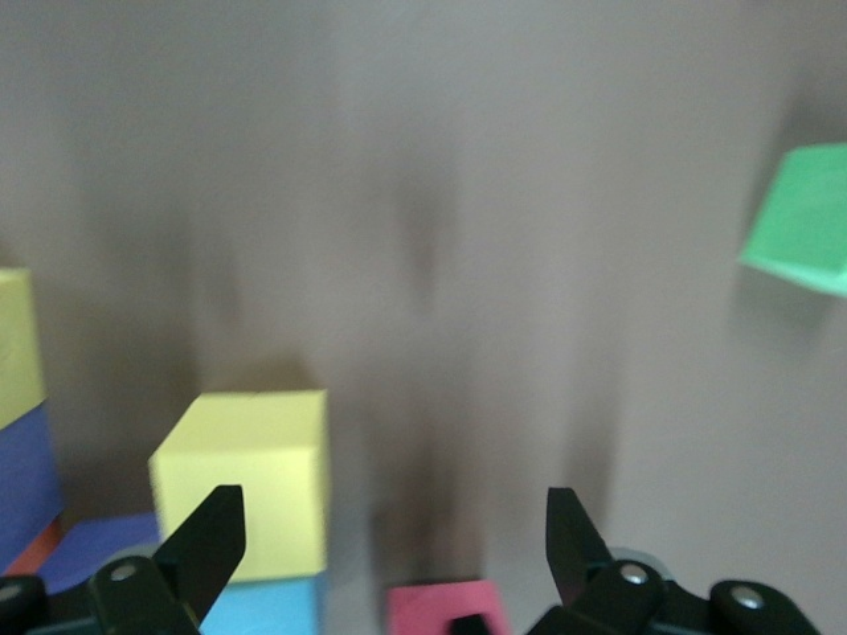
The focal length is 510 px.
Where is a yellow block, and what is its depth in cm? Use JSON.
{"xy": [21, 384], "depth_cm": 22.4}
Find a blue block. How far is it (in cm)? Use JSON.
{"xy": [31, 495], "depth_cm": 23.1}
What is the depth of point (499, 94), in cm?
23.6
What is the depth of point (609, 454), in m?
0.29
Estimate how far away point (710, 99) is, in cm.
25.0
